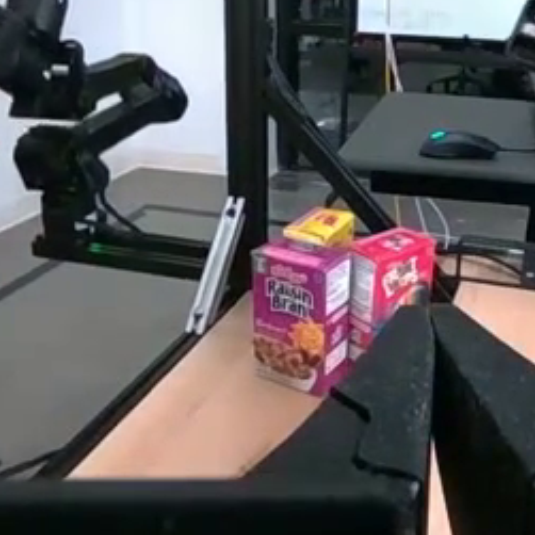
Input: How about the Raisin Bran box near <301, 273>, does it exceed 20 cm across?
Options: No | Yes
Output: No
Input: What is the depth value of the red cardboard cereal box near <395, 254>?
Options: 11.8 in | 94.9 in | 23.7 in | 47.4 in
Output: 23.7 in
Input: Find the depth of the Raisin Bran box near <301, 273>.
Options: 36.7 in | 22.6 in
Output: 22.6 in
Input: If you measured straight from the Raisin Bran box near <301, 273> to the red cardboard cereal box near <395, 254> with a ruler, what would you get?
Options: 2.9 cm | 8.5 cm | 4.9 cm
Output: 8.5 cm
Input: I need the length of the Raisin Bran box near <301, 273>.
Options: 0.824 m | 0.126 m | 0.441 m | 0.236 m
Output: 0.126 m
